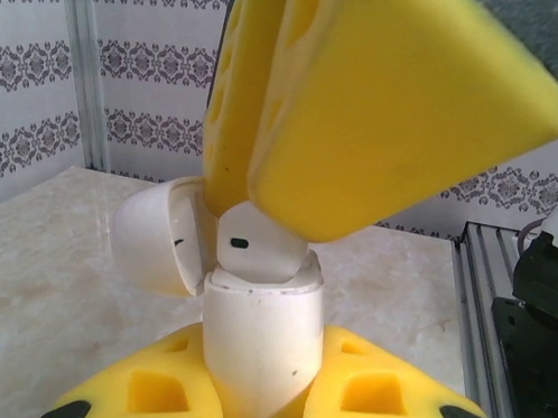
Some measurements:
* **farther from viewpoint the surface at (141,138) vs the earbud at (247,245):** the surface at (141,138)
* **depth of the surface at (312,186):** 2.4 inches
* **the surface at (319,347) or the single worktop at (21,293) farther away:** the single worktop at (21,293)
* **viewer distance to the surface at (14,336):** 17.6 inches
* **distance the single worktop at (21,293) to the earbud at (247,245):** 21.0 inches
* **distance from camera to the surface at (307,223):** 2.6 inches
